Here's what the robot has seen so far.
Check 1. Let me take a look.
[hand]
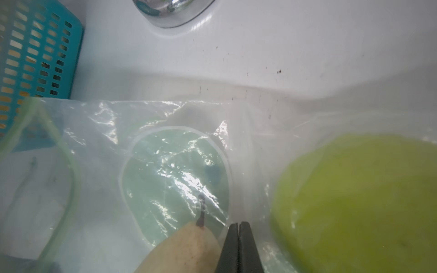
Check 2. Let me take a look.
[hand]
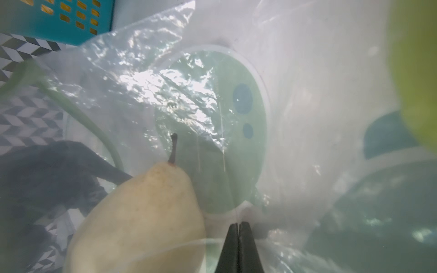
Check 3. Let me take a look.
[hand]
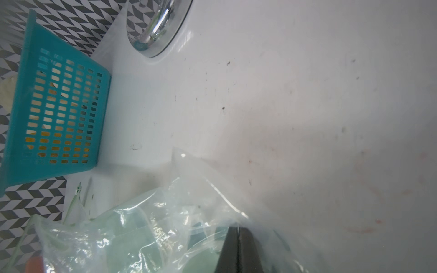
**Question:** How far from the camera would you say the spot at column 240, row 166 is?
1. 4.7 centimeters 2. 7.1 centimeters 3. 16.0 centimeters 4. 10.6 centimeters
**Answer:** 4. 10.6 centimeters

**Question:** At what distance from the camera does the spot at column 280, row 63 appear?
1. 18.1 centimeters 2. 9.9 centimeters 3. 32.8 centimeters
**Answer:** 2. 9.9 centimeters

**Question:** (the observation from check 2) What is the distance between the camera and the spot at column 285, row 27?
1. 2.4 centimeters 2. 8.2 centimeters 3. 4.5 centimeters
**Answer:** 2. 8.2 centimeters

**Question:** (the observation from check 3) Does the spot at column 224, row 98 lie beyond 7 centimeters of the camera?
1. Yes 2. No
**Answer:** 1. Yes

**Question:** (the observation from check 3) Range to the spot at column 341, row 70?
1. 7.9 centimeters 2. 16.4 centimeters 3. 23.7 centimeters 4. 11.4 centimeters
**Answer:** 1. 7.9 centimeters

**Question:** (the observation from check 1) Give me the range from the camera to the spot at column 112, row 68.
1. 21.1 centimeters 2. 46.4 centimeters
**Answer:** 1. 21.1 centimeters

